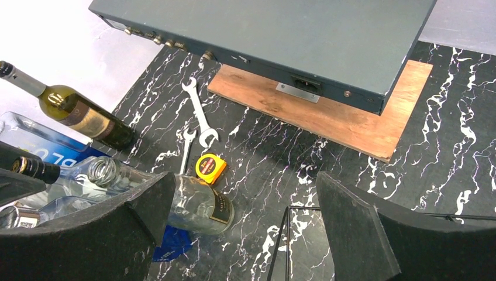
Input: Is the yellow tape measure at pixel x=210, y=165 sitting left or right of the fingertips? Reply in plain English.
Output: Left, judging by the image.
Input: Left of the end effector or right of it, where's the grey box at pixel x=327, y=46? Reply in plain English.
Output: I'd say right.
Input: How far does the hand need to go straight ahead to be even with the grey box at pixel x=327, y=46 in centimetres? Reply in plain English.
Output: 12.7cm.
Input: Estimate how much forward motion is left before the fingertips draw even with the yellow tape measure at pixel x=210, y=165. Measure in centimetres. Reply in plain English.
Output: Still 22.8cm.
